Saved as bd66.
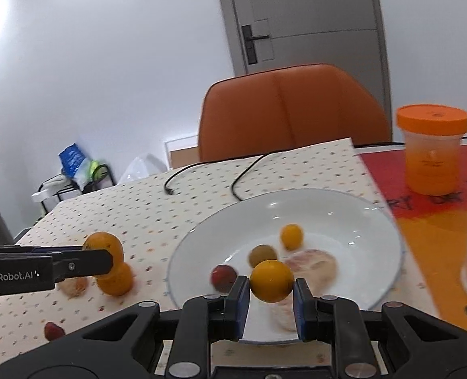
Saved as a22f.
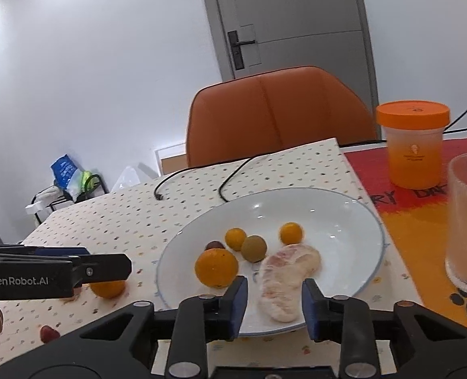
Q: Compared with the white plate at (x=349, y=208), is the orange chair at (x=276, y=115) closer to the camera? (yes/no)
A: No
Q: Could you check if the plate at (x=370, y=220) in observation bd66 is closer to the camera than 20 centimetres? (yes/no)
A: No
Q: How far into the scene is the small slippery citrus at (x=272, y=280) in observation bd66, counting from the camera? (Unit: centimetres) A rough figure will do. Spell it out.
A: Thirteen centimetres
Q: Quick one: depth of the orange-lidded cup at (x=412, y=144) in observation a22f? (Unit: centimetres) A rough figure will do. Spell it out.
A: Thirty-three centimetres
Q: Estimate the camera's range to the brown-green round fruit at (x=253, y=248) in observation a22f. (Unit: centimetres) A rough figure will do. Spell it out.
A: Twenty-nine centimetres
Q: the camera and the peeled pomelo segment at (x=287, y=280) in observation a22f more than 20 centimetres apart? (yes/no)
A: Yes
